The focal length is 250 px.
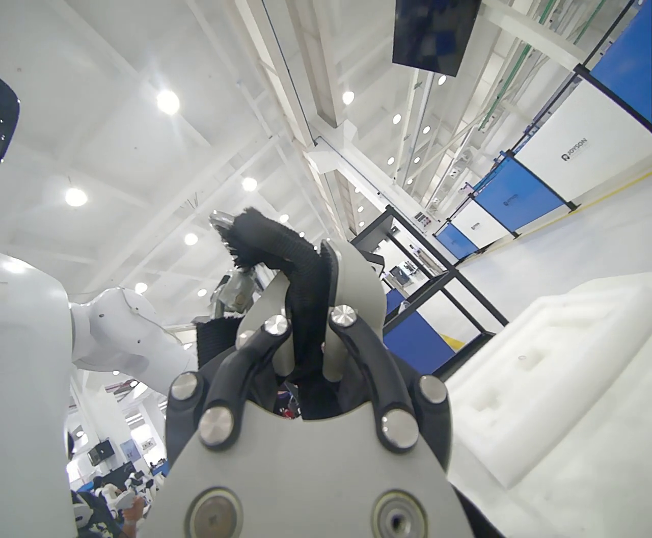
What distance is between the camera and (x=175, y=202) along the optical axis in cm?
399.0

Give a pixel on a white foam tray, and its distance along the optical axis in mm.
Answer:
[550,367], 284 mm

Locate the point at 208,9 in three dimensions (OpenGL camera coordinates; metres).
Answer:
(-1.127, 2.823, -2.524)

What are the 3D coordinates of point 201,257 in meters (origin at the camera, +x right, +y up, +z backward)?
(-2.423, 0.109, -5.406)

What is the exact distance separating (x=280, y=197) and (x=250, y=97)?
2.354 meters

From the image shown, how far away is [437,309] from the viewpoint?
372.2cm

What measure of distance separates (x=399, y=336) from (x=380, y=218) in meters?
1.405

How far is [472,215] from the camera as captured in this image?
4.328 m

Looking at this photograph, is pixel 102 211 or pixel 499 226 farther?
pixel 499 226

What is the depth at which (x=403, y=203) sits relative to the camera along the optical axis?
15.123 feet

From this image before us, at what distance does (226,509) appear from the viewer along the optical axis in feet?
0.148

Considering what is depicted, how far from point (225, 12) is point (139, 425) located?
719.9 cm

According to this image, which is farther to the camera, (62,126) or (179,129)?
(179,129)

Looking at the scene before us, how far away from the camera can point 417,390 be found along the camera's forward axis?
0.070 m

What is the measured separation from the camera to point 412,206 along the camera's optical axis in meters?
4.645

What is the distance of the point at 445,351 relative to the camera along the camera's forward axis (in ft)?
6.238

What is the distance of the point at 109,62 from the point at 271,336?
378.7 cm
